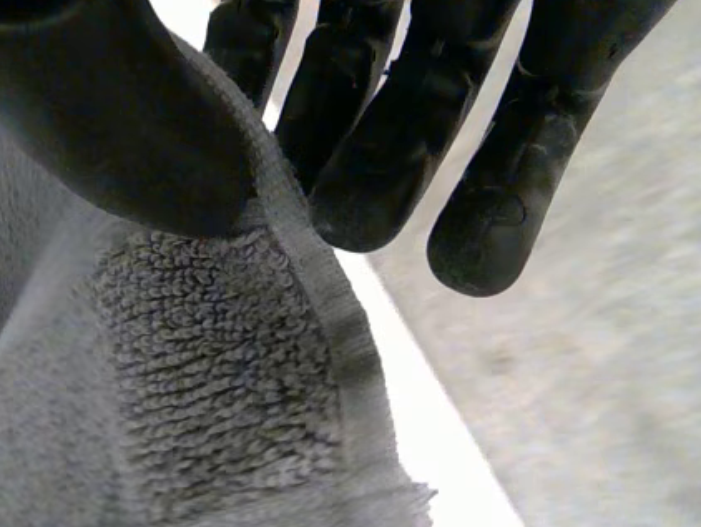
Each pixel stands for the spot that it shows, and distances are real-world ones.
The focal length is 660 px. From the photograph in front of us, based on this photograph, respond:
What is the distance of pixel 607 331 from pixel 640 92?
8.29 inches

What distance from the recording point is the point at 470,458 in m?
0.68

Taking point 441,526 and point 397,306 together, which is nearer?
point 441,526

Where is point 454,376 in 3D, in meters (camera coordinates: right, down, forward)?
(0.108, 0.120, 0.705)

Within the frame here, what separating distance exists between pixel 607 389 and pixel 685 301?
0.10m

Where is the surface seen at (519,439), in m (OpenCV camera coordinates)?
(0.166, 0.176, 0.666)

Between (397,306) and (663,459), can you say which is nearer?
(663,459)

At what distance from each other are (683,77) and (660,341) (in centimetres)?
22.2

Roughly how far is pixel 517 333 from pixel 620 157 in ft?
0.61

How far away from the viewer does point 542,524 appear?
655mm

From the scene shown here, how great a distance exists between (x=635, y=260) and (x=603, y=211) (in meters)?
0.05

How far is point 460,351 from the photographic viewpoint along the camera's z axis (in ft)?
2.30

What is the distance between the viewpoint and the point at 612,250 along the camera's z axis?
617mm

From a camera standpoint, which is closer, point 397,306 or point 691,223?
point 691,223

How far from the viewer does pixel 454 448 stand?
2.200 feet

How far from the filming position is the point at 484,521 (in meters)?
0.64

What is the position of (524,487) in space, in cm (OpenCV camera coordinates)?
(17.1, 22.4, 66.4)

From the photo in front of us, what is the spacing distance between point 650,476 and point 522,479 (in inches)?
4.59

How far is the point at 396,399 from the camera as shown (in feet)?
2.17

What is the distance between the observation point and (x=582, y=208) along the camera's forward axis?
2.068 ft

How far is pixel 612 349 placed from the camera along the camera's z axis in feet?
2.02
